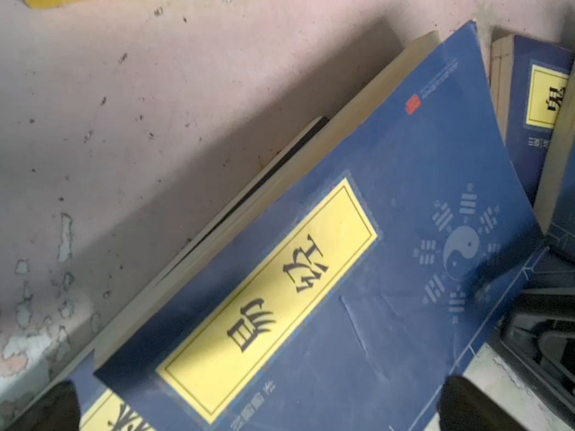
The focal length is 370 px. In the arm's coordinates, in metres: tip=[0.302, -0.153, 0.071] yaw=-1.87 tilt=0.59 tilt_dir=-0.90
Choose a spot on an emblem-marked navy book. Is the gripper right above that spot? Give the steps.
Emblem-marked navy book: pixel (285, 368)
Spot straight below the gripper: (221, 347)
Offset right in the picture ~ 0.024 m
Offset up in the picture ~ -0.011 m
Picture right, in the arm's axes = (cos(yaw), sin(yaw)) = (cos(-1.87), sin(-1.87)) = (-0.295, -0.956)
Picture up, in the arm's axes = (-sin(yaw), cos(yaw)) = (0.956, -0.295)
Move = offset right * picture right + offset up * picture up = 0.024 * (-0.295, -0.956) + (-0.011) * (0.956, -0.295) = (-0.018, -0.020) m
Goal = tip + move = (0.302, -0.153) + (-0.018, -0.020) = (0.284, -0.173) m
Length of the move = sqrt((-0.018)**2 + (-0.020)**2) = 0.027 m
Lined up (within 0.02 m)? 0.027 >= 0.02, so no
